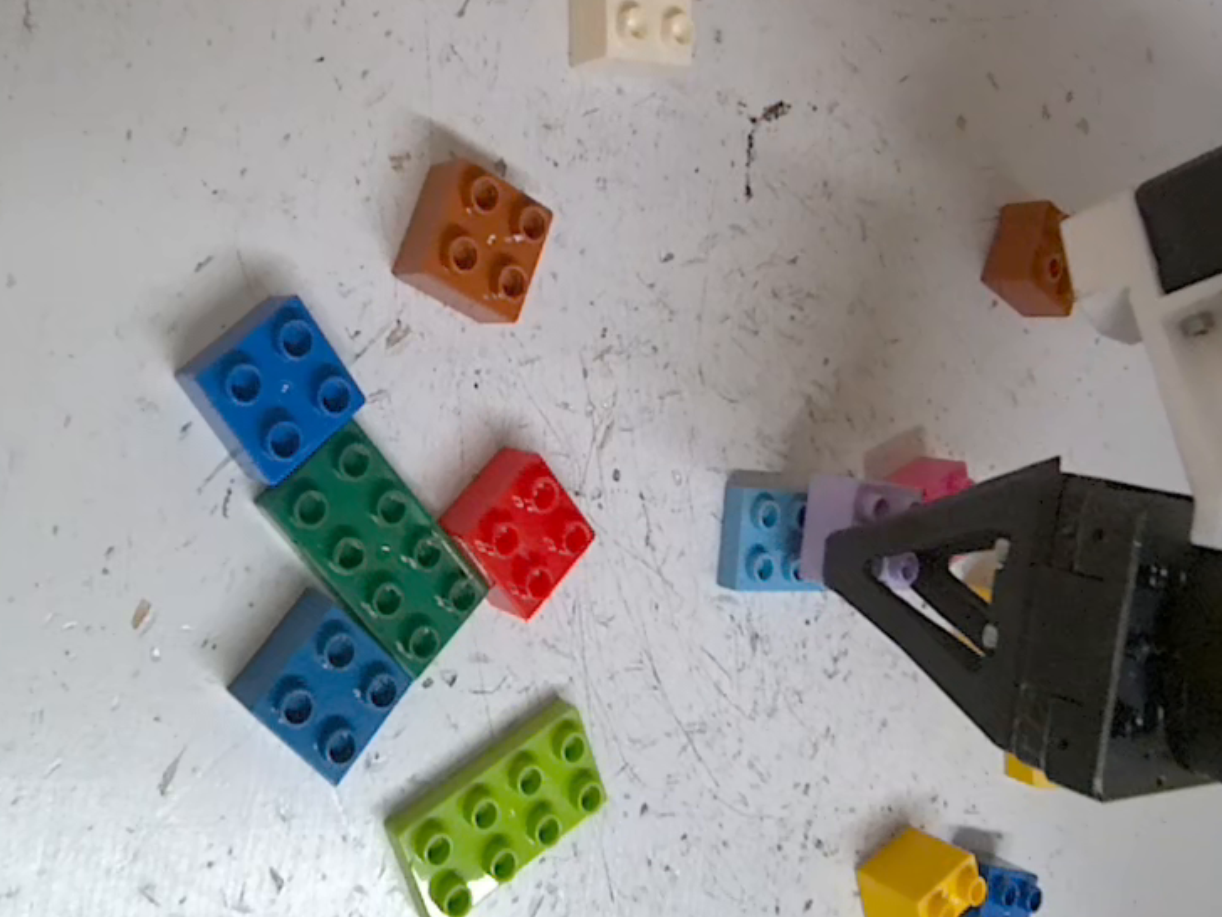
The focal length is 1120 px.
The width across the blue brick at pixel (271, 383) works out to 0.03 meters.
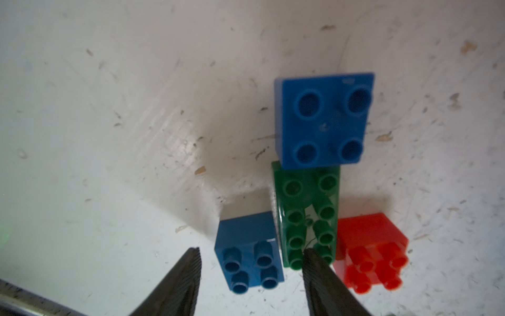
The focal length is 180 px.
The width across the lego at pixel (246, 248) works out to 0.03 meters.
